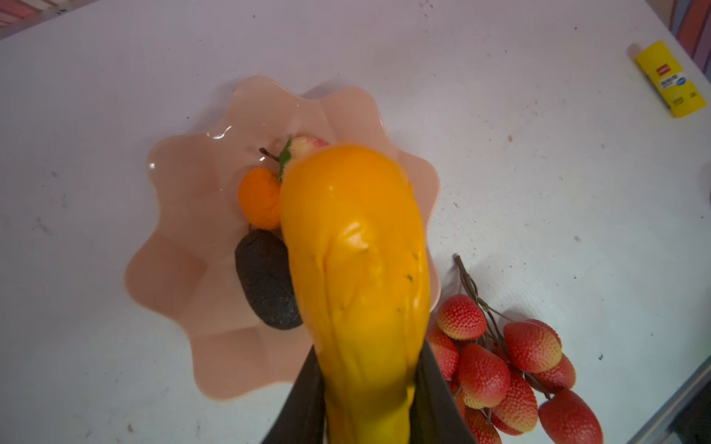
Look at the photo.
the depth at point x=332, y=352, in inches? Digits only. 2.6
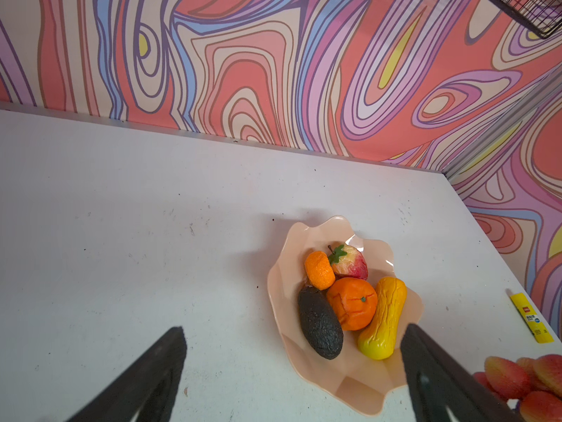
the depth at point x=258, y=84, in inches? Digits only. 19.0
